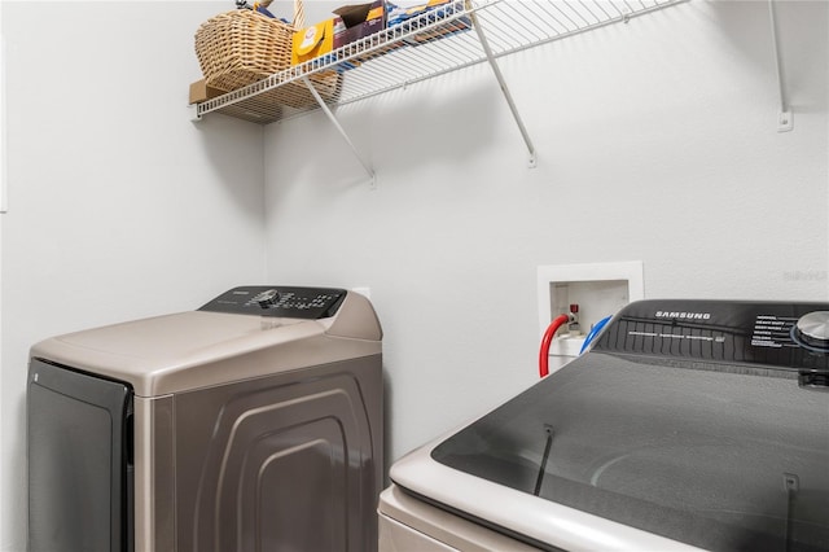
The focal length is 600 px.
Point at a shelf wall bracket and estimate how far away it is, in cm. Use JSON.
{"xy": [504, 87], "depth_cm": 133.0}
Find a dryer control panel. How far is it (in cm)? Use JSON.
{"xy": [279, 302], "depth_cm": 161.1}
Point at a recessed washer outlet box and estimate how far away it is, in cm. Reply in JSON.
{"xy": [587, 296], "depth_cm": 137.1}
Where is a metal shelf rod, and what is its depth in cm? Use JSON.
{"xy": [341, 131], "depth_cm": 164.1}
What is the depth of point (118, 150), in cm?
170.7
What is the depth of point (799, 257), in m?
1.111
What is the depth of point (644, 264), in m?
1.267
